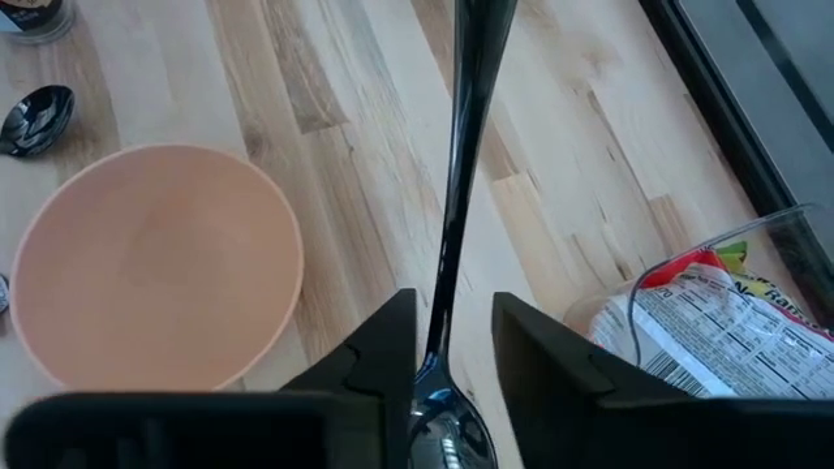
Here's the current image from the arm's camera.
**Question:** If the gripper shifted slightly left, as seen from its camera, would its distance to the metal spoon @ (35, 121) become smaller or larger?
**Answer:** smaller

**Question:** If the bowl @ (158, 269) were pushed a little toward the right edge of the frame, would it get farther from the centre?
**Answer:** no

